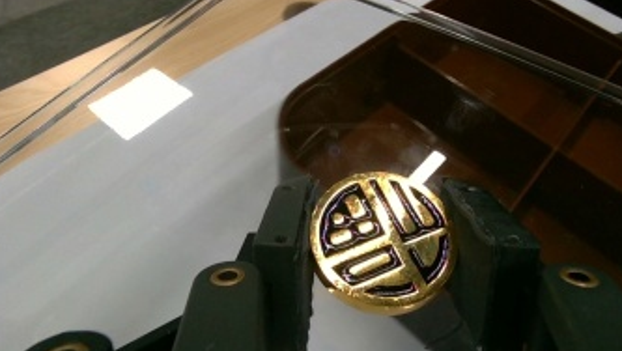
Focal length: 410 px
Is it the spot at pixel (99, 14) or the spot at pixel (568, 182) that's closer to the camera? the spot at pixel (568, 182)
In this picture, how far from the camera is the spot at pixel (284, 251)? 7.4 centimetres
Tell me which of the spot at pixel (38, 42) and the spot at pixel (525, 243) sits nearer to the lens. the spot at pixel (525, 243)
depth from camera for the spot at pixel (574, 217) 24.7 centimetres
I'd like the distance from the camera to the spot at pixel (182, 271). 23.3 centimetres
How much is the distance from the spot at pixel (99, 14) to the spot at pixel (284, 251)? 160.1 centimetres
